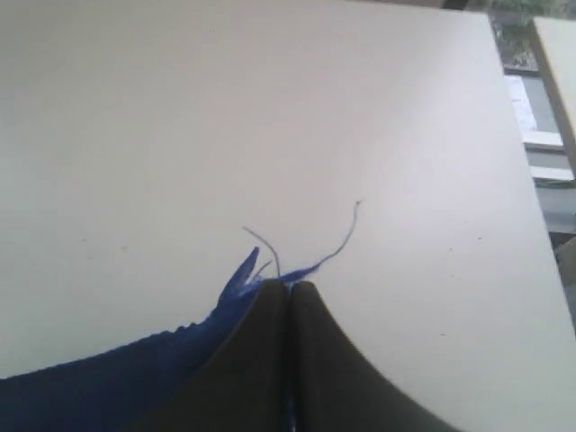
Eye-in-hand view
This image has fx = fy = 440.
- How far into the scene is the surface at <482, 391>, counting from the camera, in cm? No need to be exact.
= 38
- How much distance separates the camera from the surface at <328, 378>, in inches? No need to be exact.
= 3
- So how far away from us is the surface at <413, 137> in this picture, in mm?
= 530
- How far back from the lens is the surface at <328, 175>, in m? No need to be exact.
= 0.49
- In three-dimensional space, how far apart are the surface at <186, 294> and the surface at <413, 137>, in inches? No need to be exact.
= 12
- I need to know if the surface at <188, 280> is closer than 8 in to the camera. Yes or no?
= No.
